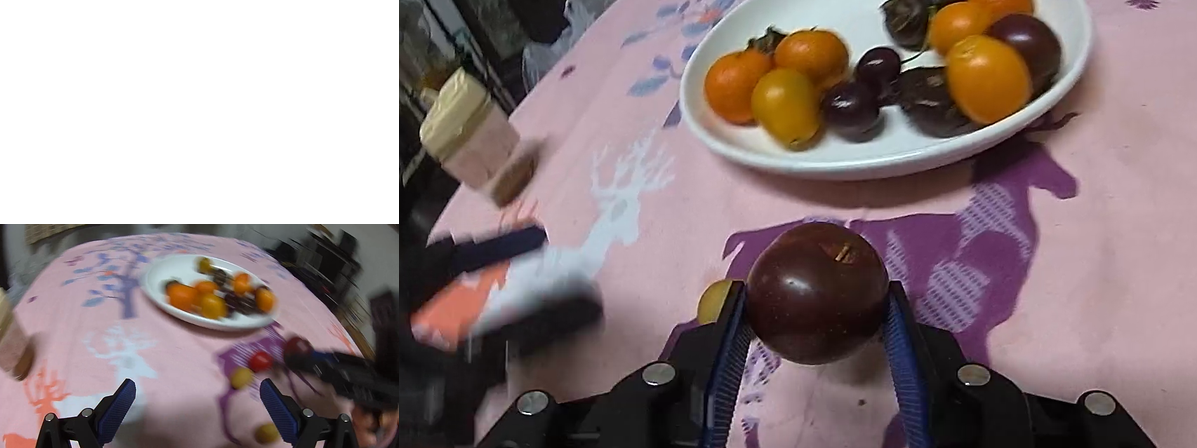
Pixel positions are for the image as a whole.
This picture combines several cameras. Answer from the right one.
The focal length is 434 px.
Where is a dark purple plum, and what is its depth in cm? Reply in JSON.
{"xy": [815, 299], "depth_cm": 10.6}
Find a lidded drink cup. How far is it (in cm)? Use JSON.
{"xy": [471, 134], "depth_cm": 28.6}
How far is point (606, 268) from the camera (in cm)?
23.2
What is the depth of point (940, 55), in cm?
22.4
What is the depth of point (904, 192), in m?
0.194
